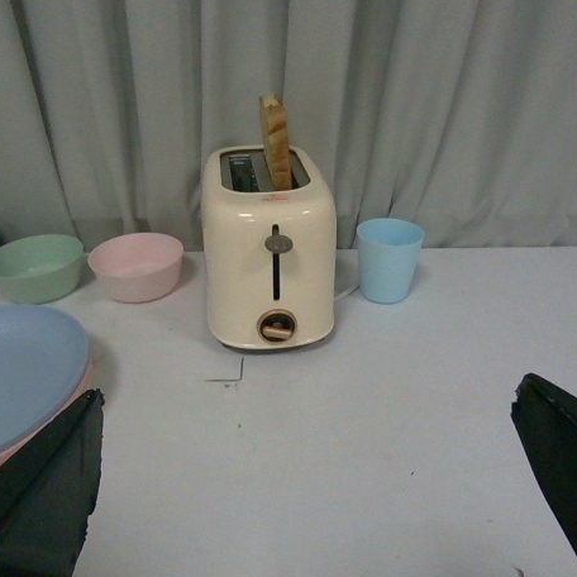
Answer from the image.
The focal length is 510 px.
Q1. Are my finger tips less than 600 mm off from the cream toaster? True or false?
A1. true

